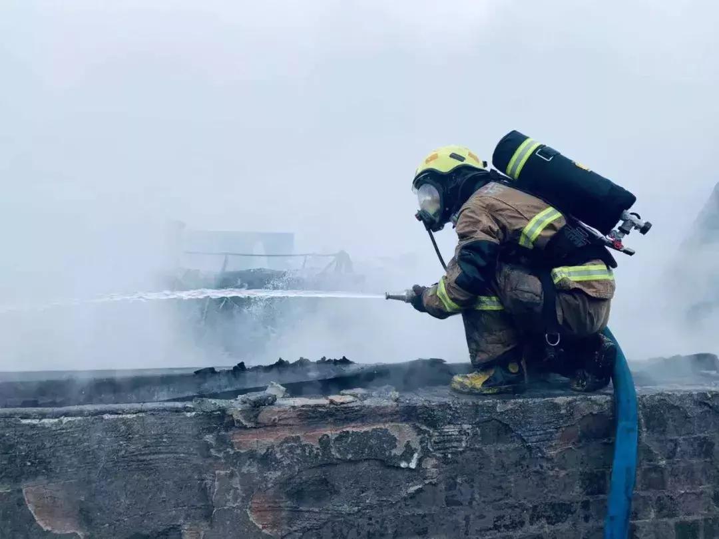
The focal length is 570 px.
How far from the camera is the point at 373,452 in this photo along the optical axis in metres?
2.38

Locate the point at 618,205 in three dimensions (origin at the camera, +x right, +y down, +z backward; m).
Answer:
(1.19, -0.29, -2.59)

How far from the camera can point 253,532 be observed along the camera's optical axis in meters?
2.27

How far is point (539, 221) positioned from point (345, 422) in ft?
4.19

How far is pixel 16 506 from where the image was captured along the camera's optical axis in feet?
6.82

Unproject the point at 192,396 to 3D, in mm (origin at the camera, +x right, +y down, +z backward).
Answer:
(-882, 671, -2979)

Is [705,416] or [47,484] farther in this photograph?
[705,416]

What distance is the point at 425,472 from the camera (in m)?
2.45

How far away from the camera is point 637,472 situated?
2.66m

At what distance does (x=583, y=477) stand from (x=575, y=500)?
0.11 meters

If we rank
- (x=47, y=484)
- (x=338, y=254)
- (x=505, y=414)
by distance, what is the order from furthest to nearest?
1. (x=338, y=254)
2. (x=505, y=414)
3. (x=47, y=484)

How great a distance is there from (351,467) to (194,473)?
632 millimetres

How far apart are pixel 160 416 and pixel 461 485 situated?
131 centimetres

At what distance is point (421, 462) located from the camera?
2439 millimetres

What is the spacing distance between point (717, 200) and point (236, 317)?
29.1 ft

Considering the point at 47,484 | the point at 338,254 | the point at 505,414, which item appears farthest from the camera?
the point at 338,254

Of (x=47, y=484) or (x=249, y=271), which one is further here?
(x=249, y=271)

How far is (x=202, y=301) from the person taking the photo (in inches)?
350

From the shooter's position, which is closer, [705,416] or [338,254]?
[705,416]

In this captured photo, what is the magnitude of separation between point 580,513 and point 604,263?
1.18 m

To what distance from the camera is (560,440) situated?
2.60m

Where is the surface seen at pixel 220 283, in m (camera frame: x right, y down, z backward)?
(-2.31, 0.24, -9.38)

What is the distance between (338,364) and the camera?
3.27 m
